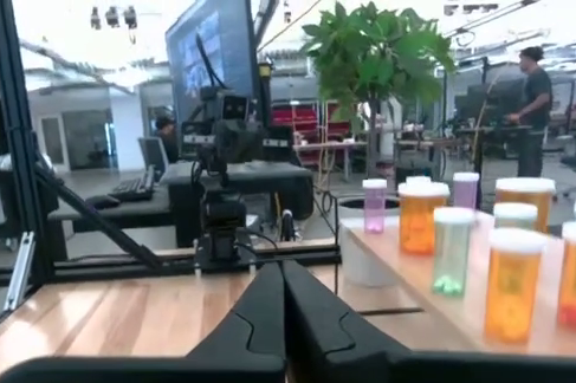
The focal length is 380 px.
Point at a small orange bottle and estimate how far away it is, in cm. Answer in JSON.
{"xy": [517, 244], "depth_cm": 23.1}
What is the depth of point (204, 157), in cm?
60.9
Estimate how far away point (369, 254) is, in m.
0.404
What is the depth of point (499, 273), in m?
0.233
